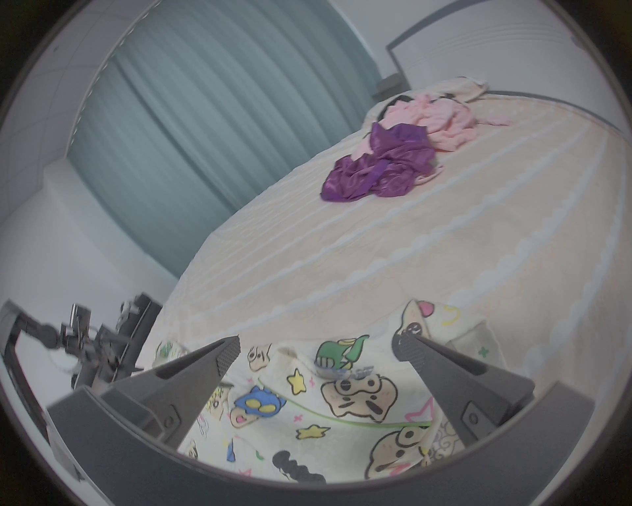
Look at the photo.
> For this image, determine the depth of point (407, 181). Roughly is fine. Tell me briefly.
Along the camera's viewing axis, point (407, 181) is 25 cm out.
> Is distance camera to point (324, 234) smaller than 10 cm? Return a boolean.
False
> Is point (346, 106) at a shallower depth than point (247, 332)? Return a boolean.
False
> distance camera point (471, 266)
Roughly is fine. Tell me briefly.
Point (471, 266) appears at a camera distance of 13 cm.
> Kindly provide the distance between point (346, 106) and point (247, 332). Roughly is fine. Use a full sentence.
Measured in 3D, the distance from point (346, 106) to point (247, 332) is 167 cm.
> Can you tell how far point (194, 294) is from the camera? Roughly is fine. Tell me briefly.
Point (194, 294) lies at roughly 51 cm from the camera.
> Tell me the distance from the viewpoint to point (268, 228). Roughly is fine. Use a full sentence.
Relative to the camera, point (268, 228) sits at a depth of 51 cm.
